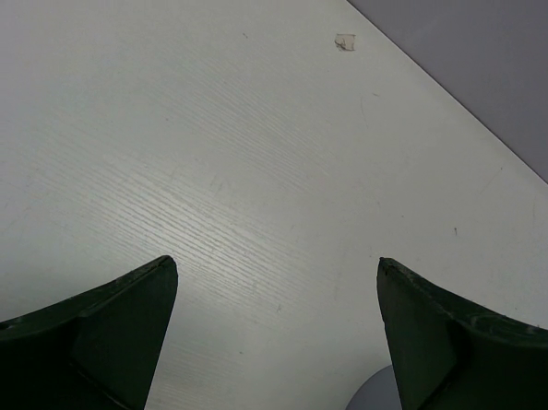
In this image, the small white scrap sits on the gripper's right.
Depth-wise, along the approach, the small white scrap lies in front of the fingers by 34 centimeters.
